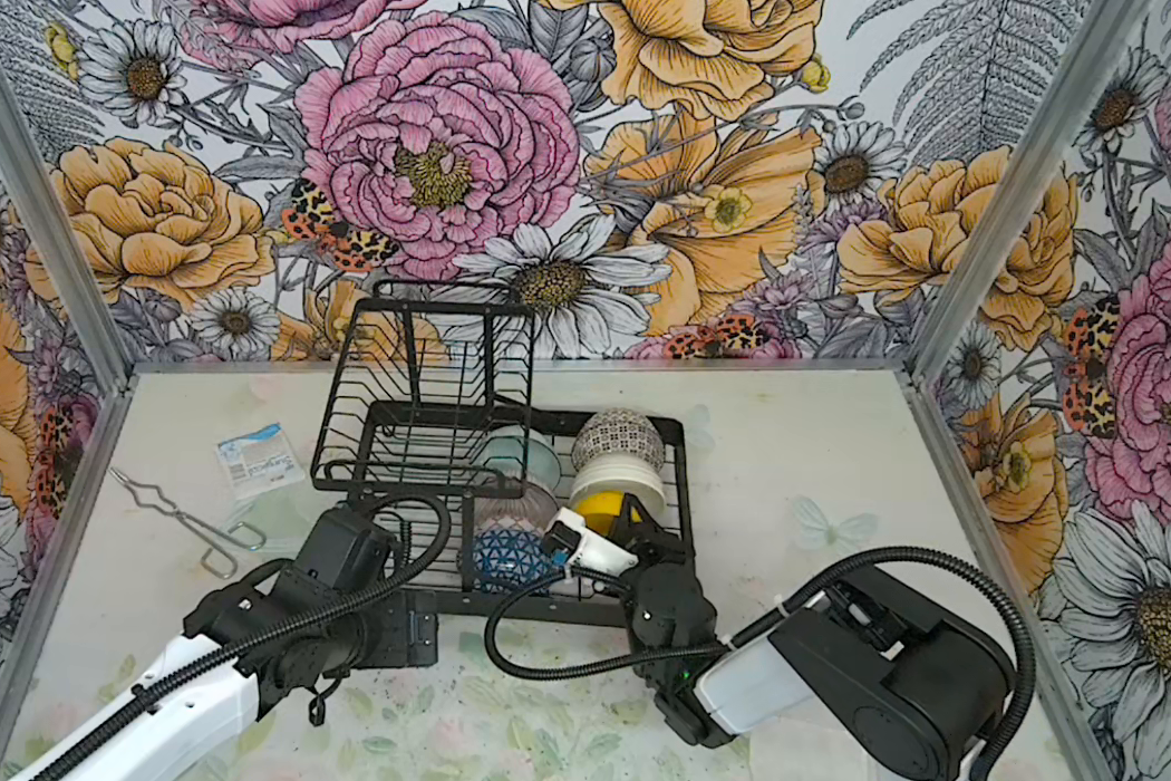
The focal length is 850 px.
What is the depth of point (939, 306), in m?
1.197
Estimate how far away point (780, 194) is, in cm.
106.7
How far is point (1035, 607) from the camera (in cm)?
104.1
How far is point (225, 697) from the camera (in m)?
0.523
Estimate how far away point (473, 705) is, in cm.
91.5
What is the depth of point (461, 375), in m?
0.962
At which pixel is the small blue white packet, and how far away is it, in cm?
(257, 461), 112.0 cm
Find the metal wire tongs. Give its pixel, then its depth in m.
(242, 532), 1.058 m
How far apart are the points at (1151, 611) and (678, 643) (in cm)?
52.1
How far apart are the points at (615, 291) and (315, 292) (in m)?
0.419
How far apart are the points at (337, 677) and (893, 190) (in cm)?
89.4
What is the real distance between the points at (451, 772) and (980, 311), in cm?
92.1
